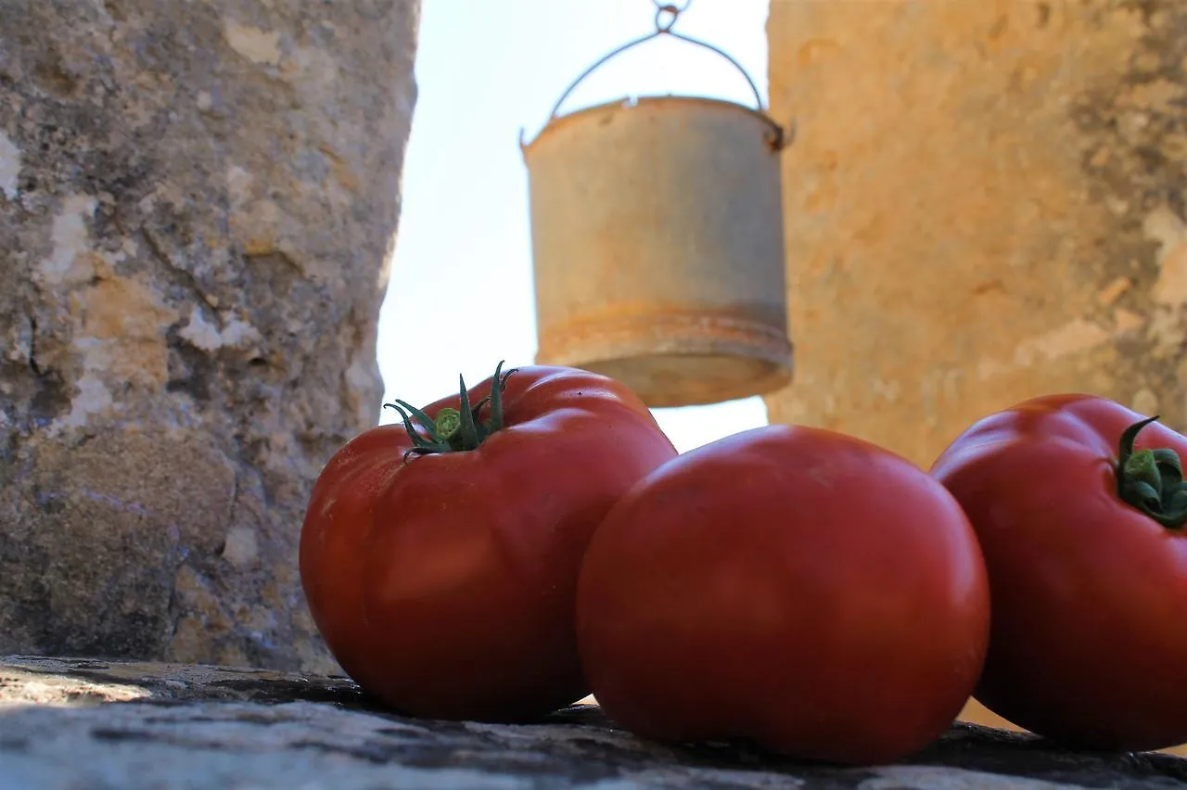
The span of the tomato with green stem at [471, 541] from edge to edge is 9 centimetres.
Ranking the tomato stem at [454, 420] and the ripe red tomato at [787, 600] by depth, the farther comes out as the tomato stem.
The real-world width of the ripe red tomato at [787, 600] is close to 8 centimetres.
